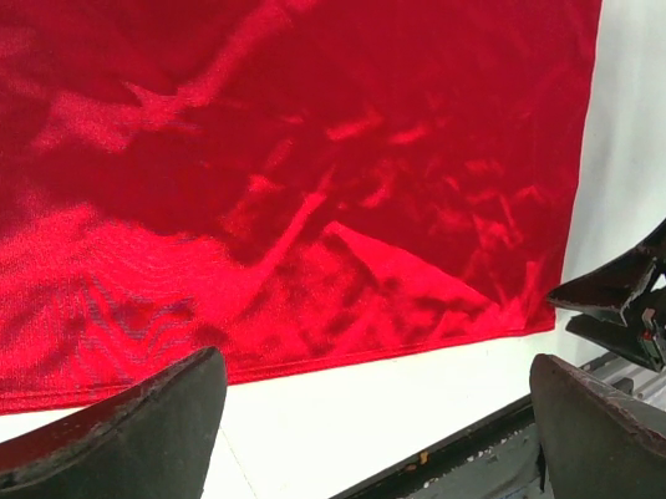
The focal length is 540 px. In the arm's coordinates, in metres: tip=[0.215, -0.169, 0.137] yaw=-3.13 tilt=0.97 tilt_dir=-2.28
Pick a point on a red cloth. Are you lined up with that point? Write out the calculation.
Red cloth: pixel (265, 179)
Going straight down, the gripper lands at: (175, 297)
Error right in the image ≈ 0.050 m
Error up in the image ≈ 0.052 m
Image right, in the arm's axes = (cos(yaw), sin(yaw)) = (cos(-3.13), sin(-3.13)) = (-1.000, -0.012)
Image up, in the arm's axes = (-sin(yaw), cos(yaw)) = (0.012, -1.000)
Move = error right * image right + error up * image up = 0.050 * (-1.000, -0.012) + 0.052 * (0.012, -1.000) = (-0.049, -0.053) m
New position = tip + move = (0.215, -0.169) + (-0.049, -0.053) = (0.166, -0.222) m
Distance to move = sqrt((-0.049)^2 + (-0.053)^2) = 0.072 m
Lined up (within 0.02 m)? 0.072 >= 0.02, so no
